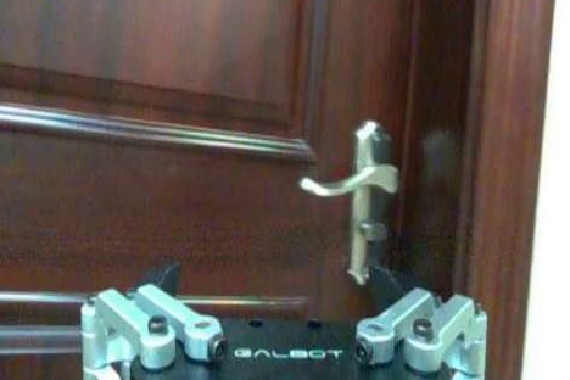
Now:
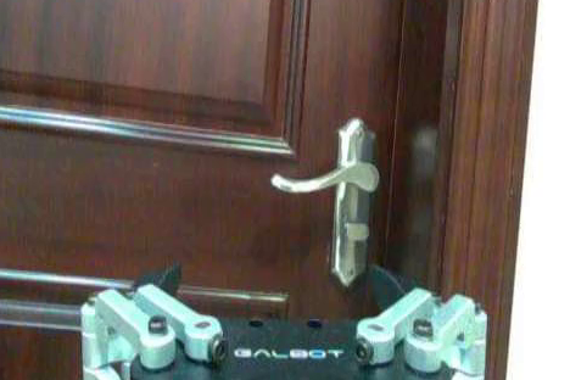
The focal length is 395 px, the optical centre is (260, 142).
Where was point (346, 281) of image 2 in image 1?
[363, 284]
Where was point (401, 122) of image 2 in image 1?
[414, 125]
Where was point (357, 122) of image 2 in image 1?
[373, 124]
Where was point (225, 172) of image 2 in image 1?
[243, 175]
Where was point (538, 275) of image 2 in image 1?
[542, 270]
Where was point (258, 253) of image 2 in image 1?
[275, 258]
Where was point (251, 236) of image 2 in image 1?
[268, 241]
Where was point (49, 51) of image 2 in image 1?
[50, 43]
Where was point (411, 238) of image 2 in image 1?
[428, 238]
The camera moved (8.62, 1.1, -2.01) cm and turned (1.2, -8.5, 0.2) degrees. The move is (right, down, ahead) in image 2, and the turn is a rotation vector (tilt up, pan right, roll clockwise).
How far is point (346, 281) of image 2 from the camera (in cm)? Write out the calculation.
Match in image 1: (363, 284)
Lens distortion: small, but non-square pixels can throw off triangulation
Depth by eye ≈ 46.1 cm
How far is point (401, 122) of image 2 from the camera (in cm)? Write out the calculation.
Match in image 1: (414, 125)
Lens distortion: small
With the camera's turn undone = (414, 125) rotated by (-1.2, 8.5, -0.2) degrees = (486, 132)
Parallax in x = 486 − 401 = 85 px
Pixels from centre = 486 − 260 = 226 px
Depth = (focal length × move right − pixels from centre × move ahead) / parallax = (395 × 8.62 − 226 × (-2.01)) / 85 = (3404.9 − (-454.26)) / 85 = 3859.16 / 85 = 45.4 cm
